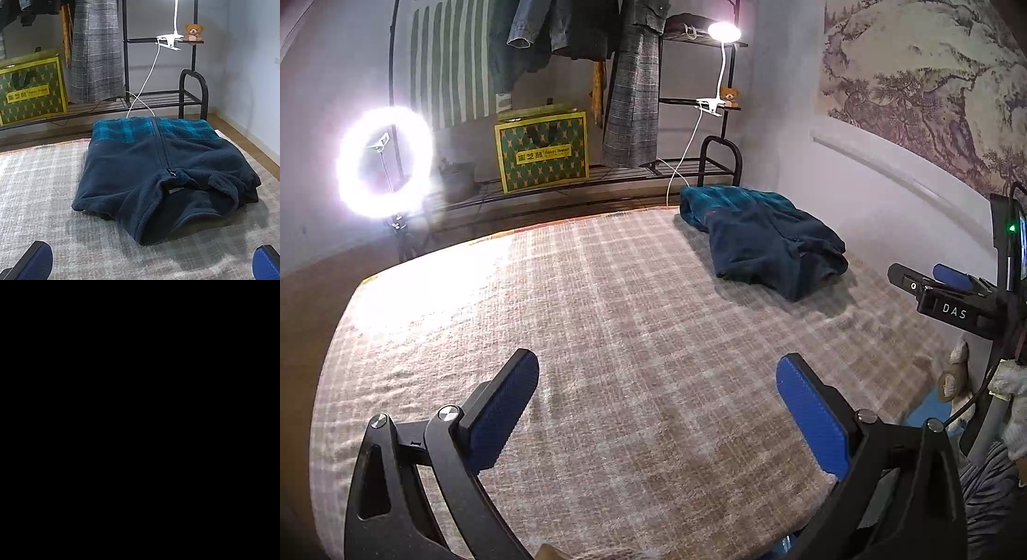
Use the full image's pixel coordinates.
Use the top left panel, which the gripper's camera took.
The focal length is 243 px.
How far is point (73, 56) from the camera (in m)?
0.79
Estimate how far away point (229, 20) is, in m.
1.25
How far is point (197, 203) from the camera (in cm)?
34.1
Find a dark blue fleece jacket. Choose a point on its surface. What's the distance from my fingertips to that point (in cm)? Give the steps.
Where the fingertips would meet: pixel (154, 238), depth ≈ 12.9 cm
Dark blue fleece jacket: pixel (164, 175), depth ≈ 38.5 cm
Forward = object depth − fingertip depth = 38.5 − 12.9 = 25.6 cm
Right of the fingertips ≈ 1.9 cm
Down from the fingertips ≈ -3.0 cm
Total distance = √(forward² + right² + down²) = √(25.6² + 1.9² + (-3.0)²) = 25.8 cm
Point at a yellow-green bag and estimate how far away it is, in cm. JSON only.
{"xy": [29, 94], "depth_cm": 92.0}
